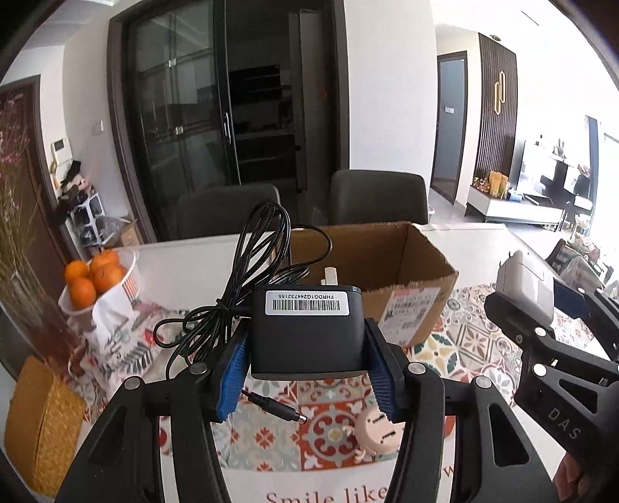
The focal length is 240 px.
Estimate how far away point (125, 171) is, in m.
1.222
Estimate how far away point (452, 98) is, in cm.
253.4
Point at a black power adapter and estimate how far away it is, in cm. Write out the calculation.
Pixel: (307, 332)
Opposite edges: (250, 333), (365, 332)
Size in pixels = sqrt((365 - 250)**2 + (333 - 332)**2) = 115 px
Real size ~ 5.1 cm
Depth = focal length * real size / size in pixels = 240 * 5.1 / 115 = 10.6 cm
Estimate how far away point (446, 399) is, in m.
0.061
